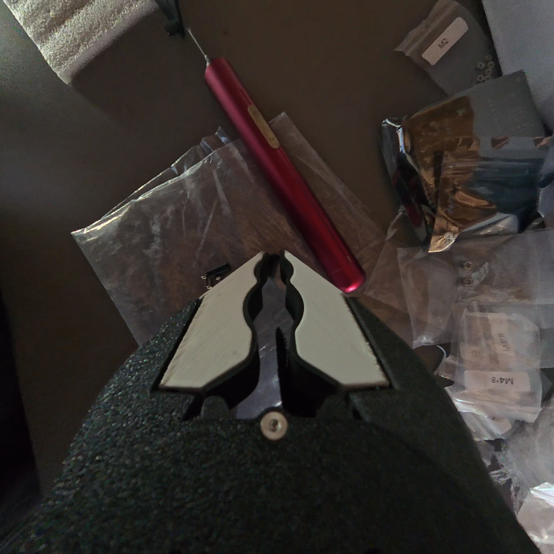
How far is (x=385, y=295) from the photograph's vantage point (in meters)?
0.148

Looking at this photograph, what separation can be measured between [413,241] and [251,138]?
0.395ft

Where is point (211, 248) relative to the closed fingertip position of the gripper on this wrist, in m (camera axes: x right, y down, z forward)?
(-0.044, -0.005, 0.006)

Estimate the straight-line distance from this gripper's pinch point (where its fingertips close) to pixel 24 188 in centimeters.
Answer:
19.0

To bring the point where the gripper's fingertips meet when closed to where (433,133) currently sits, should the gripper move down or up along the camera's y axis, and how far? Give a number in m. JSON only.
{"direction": "up", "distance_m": 0.066}

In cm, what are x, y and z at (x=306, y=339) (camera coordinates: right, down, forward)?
(1.0, 2.1, 7.7)

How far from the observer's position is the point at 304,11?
15.6 centimetres

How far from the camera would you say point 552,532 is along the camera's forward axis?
0.120 m

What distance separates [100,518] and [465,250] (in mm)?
183

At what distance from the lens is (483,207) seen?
12.6 centimetres

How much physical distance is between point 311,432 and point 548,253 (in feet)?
0.566

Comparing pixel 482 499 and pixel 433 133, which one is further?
pixel 433 133

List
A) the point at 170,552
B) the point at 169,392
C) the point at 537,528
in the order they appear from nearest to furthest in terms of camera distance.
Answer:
the point at 170,552, the point at 169,392, the point at 537,528

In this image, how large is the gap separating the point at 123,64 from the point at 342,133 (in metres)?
0.163

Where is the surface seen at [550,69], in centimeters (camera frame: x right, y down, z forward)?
(14.1, -10.7, 12.0)

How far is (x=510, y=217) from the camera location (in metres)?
0.126

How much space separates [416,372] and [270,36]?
0.707ft

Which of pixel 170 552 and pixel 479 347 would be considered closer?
pixel 170 552

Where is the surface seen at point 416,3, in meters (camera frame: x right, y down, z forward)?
(0.090, -0.177, 0.150)

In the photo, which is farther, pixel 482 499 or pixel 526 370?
pixel 526 370

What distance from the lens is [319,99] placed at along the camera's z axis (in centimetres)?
15.5

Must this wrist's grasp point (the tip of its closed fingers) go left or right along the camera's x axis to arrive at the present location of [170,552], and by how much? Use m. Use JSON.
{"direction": "left", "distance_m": 0.016}

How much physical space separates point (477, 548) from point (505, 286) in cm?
14.2

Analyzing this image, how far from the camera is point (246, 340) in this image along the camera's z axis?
0.251 feet

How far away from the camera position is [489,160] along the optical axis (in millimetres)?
122

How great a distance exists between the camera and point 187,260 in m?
0.159

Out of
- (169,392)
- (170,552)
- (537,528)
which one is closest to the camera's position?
(170,552)
